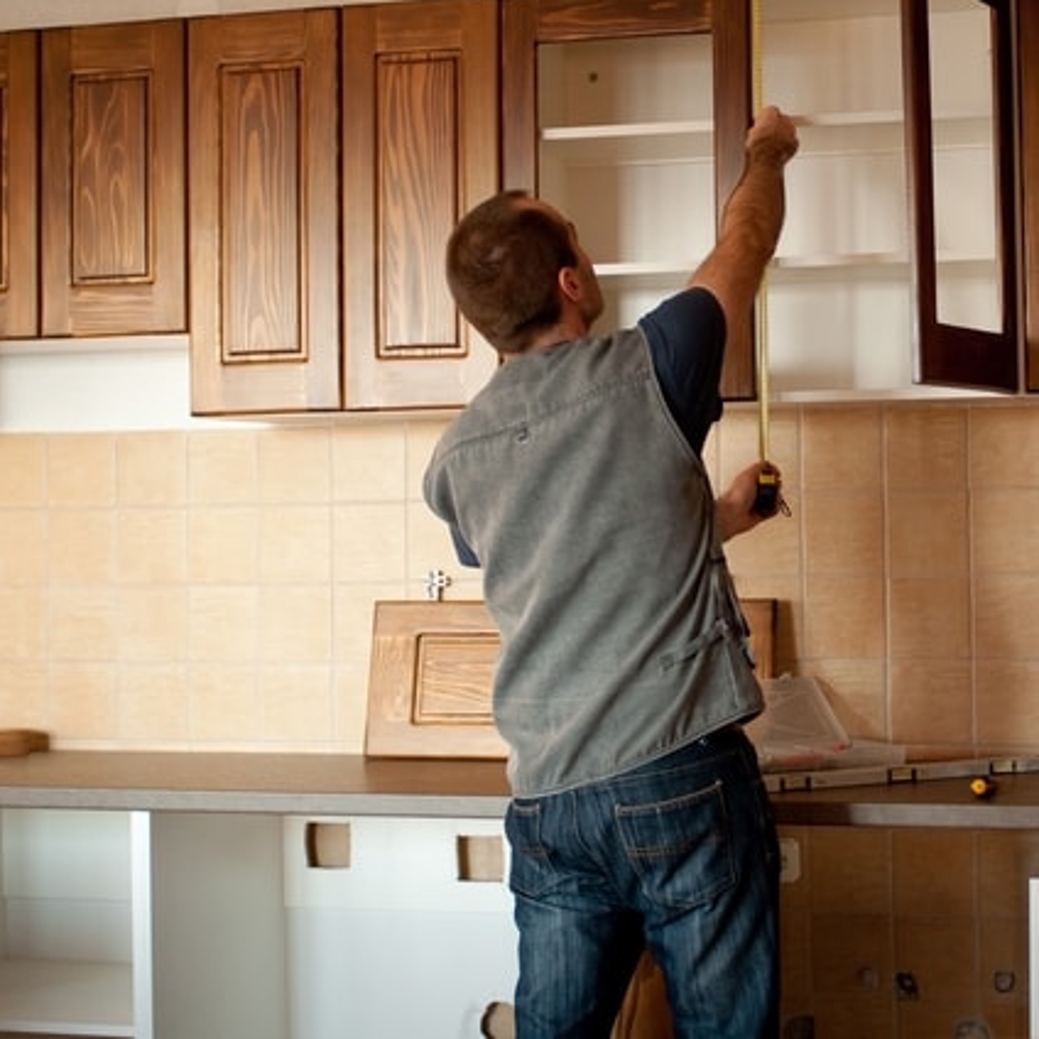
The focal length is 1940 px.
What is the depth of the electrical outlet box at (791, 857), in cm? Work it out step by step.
Opposite edges: (790, 836), (791, 884)
True span ≈ 8.3 cm
Span in pixels = √((791 - 790)² + (884 - 836)²) = 48 px
Depth = focal length · true span / span in pixels = 1940 · 8.3 / 48 = 335.5 cm
